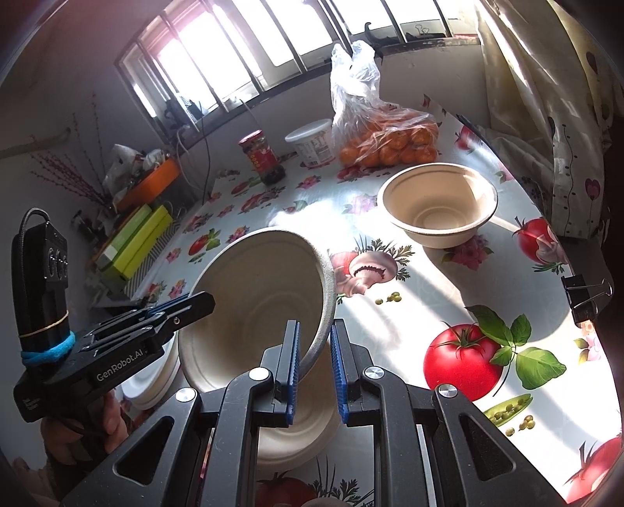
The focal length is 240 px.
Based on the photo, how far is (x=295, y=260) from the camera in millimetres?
179

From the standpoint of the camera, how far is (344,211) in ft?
1.17

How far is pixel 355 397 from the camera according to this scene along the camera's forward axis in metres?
0.07

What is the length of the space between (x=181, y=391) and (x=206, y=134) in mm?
830

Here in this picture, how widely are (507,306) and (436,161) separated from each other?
0.975 ft

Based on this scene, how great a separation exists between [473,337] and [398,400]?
0.14 meters

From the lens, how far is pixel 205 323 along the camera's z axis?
17.6cm

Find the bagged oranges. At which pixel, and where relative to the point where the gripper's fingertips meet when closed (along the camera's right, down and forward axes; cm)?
(389,144), offset (13.5, -24.6, 23.5)

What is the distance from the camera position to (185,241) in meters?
0.59

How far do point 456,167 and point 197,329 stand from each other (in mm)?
320

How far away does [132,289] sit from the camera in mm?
561

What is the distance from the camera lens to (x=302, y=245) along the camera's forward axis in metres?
0.17

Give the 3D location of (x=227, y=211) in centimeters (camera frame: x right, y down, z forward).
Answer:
(-22.0, -13.8, 59.0)

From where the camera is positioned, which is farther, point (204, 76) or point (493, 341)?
point (204, 76)

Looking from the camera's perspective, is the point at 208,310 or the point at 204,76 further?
the point at 204,76

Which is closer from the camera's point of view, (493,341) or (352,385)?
(352,385)

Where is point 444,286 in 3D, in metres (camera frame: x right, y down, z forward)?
(0.127, 0.020, 0.204)

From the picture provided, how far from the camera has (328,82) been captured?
50.3 cm
